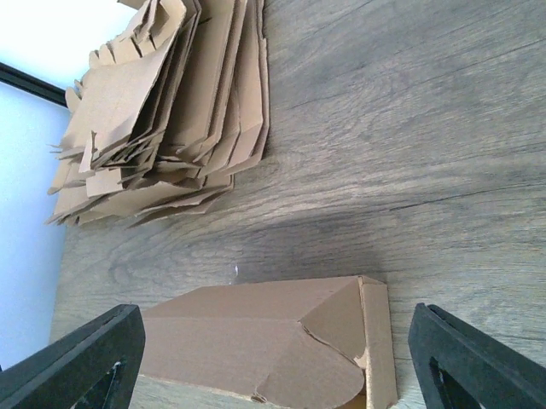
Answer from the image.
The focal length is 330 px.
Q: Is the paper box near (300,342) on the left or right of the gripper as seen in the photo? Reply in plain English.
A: Compared with the jaws, the paper box near (300,342) is off to the right.
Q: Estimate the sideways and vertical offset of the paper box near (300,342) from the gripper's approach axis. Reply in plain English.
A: The alignment correction needed for the paper box near (300,342) in the gripper's frame is 0.012 meters right and 0.057 meters down.
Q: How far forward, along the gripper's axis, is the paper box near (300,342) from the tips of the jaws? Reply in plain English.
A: The remaining forward travel before the fingers are even with the paper box near (300,342) is 0.045 meters.
